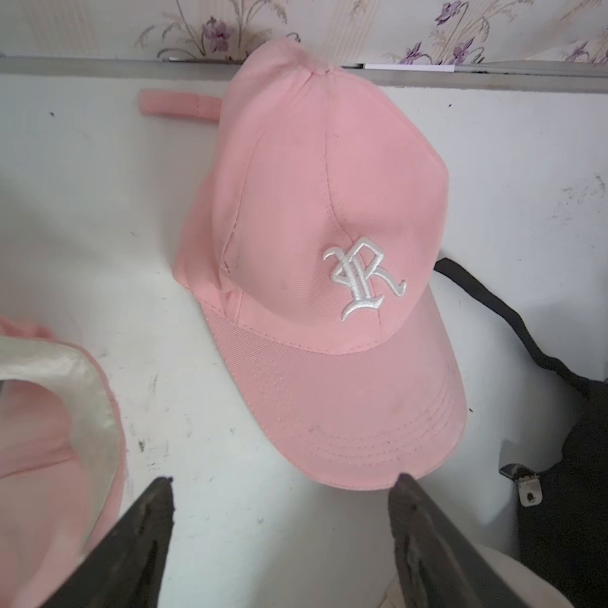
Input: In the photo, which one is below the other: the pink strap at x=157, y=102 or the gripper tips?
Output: The gripper tips.
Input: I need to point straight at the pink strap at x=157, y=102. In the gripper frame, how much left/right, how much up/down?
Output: 8.9 centimeters to the left; 9.6 centimeters up.
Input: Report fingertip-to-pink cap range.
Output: 12.9 centimeters.
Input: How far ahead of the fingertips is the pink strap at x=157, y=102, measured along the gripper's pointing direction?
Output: 21.0 centimeters.
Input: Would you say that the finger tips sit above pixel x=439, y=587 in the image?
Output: Yes.
